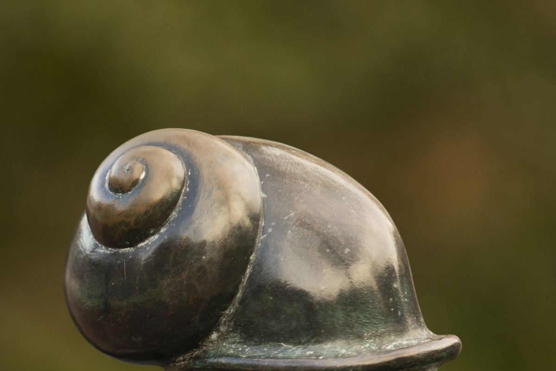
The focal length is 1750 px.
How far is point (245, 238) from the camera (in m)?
0.41
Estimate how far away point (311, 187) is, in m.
0.42
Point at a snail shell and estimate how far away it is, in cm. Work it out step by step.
Pixel: (163, 244)
Edge pixels: (112, 355), (211, 135)
Span in the image = sqrt((211 - 112)^2 + (355 - 135)^2) = 241 px
True span ≈ 5.7 cm
Distance = focal length * true span / span in the image = 1750 * 5.7 / 241 = 41.4 cm
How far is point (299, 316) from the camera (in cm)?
41.2
